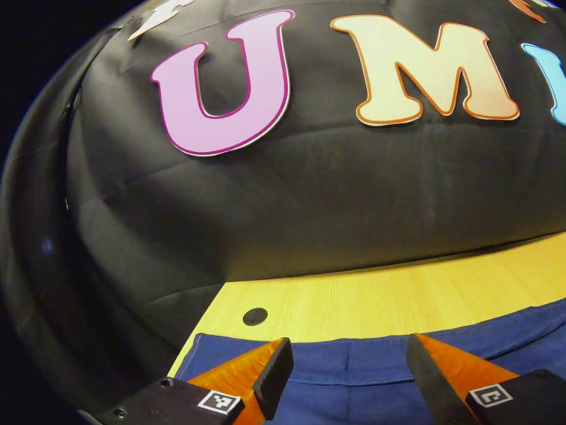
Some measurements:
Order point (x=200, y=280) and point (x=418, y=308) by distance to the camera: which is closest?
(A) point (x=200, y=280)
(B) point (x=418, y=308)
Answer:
B
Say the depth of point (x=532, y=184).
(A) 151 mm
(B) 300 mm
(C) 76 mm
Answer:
B
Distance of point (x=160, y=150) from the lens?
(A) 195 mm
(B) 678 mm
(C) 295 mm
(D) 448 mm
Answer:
D
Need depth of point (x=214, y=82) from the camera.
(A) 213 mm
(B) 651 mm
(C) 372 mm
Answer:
C
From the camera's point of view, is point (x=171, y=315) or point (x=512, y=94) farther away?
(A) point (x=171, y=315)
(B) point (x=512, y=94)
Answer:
A
